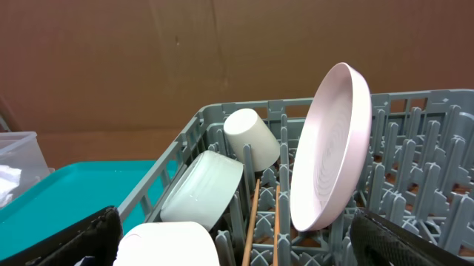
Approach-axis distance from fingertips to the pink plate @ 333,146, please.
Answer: The approach depth from the fingertips to the pink plate @ 333,146 is about 17.3 cm.
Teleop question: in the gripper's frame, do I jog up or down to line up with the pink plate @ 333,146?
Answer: In the gripper's frame, the vertical direction toward the pink plate @ 333,146 is down.
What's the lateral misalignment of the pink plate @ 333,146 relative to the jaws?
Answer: I need to move sideways to line up with the pink plate @ 333,146, and the move is 11.2 cm right.
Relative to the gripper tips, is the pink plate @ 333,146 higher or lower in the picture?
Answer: The pink plate @ 333,146 is higher in the picture.
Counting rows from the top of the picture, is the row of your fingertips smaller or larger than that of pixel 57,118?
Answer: The row number is larger for the fingertips.
